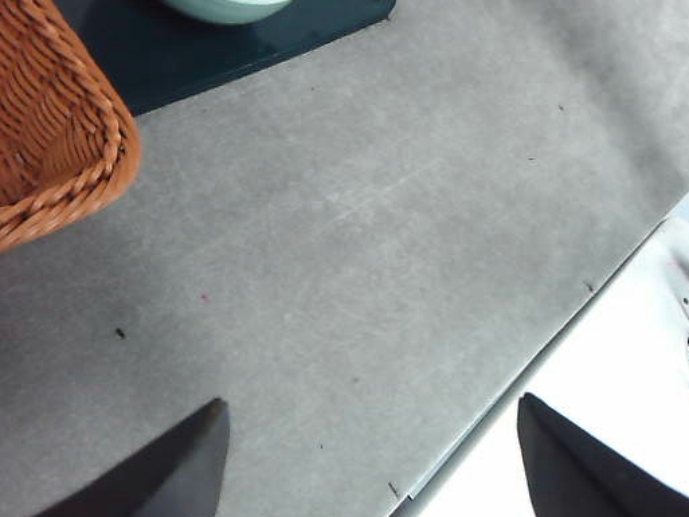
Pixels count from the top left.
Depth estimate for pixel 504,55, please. 498 millimetres
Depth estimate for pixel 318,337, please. 333 millimetres
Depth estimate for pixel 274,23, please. 400 millimetres
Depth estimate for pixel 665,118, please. 567 millimetres
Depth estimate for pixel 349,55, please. 423 millimetres
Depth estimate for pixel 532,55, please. 514 millimetres
